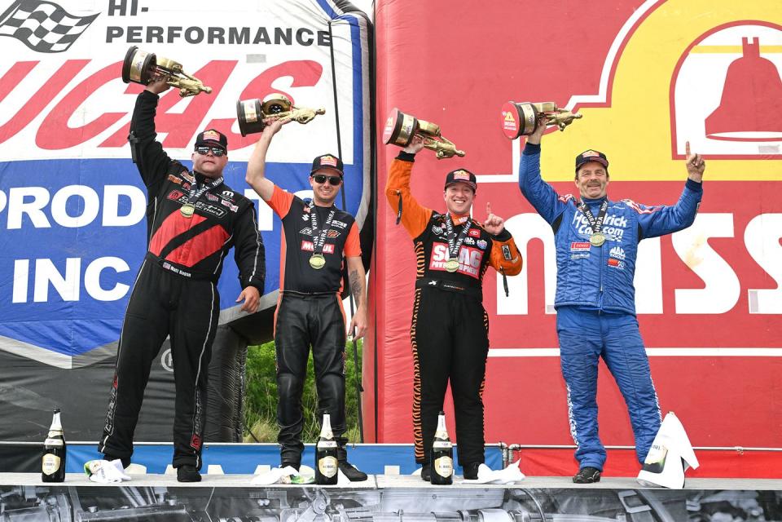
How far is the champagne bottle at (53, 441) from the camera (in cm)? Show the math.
Opposite edges: (54, 410), (54, 482)
Physical span ≈ 30.8 cm
Span in the image = 482 − 410 = 72 px
Focal length ≈ 1660 px
Distance from the camera = focal length × physical span / span in the image = 1660 × 30.8 / 72 = 710.1 cm
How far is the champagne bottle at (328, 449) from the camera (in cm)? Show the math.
Opposite edges: (327, 413), (326, 485)
Physical span ≈ 30.0 cm
Span in the image = √((327 − 326)² + (485 − 413)²) = 72 px
Distance from the camera = focal length × physical span / span in the image = 1660 × 30.0 / 72 = 691.7 cm
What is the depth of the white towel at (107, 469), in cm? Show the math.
Opposite edges: (85, 471), (125, 471)
Physical span ≈ 17.4 cm
Span in the image = 125 − 85 = 40 px
Distance from the camera = focal length × physical span / span in the image = 1660 × 17.4 / 40 = 722.1 cm
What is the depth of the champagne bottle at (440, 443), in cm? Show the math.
Opposite edges: (442, 411), (442, 484)
Physical span ≈ 31.4 cm
Span in the image = 484 − 411 = 73 px
Distance from the camera = focal length × physical span / span in the image = 1660 × 31.4 / 73 = 714.0 cm
